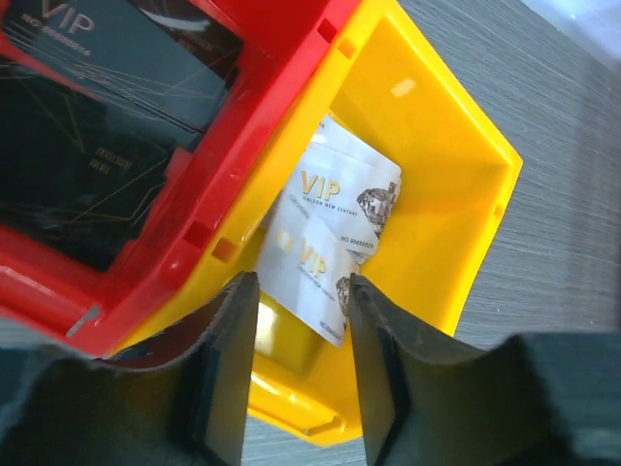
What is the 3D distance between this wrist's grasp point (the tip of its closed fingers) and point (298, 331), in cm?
8.2

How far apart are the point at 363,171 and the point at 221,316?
15.6 cm

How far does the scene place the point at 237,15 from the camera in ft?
0.625

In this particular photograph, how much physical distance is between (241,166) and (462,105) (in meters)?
0.112

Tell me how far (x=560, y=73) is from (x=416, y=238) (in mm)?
267

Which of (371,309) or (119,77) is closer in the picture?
(371,309)

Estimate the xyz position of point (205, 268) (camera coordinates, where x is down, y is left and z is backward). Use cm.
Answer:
(1.0, 3.3, -12.0)

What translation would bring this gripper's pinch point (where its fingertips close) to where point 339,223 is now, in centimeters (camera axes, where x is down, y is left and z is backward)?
(-2.5, -1.9, -7.3)

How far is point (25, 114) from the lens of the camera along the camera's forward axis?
0.515ft

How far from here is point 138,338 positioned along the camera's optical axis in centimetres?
13.1

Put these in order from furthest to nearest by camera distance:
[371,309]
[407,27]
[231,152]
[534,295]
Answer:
[534,295], [407,27], [231,152], [371,309]

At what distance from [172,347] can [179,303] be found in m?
0.046

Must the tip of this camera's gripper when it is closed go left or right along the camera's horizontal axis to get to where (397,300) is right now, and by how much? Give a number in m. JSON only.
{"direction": "right", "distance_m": 0.049}

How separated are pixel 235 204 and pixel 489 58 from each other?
0.916 feet

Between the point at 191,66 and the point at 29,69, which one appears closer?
the point at 29,69

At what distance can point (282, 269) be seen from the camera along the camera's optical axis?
7.66 inches

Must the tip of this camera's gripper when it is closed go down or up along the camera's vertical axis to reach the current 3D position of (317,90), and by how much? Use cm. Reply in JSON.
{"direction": "up", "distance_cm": 7.0}

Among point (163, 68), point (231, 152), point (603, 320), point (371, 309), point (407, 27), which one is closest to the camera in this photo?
point (371, 309)

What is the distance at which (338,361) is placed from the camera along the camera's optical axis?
0.210 m

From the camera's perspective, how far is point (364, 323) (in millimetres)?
104

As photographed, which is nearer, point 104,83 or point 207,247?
point 207,247

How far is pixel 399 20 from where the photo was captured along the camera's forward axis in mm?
152

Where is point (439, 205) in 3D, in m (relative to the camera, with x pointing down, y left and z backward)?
(-0.017, -0.074, -0.219)

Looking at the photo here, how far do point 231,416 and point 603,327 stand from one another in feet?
1.475

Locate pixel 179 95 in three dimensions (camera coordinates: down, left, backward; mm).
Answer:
(-68, 65, -185)

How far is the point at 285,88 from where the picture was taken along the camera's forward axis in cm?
13.3

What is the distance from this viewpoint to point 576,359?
3.3cm
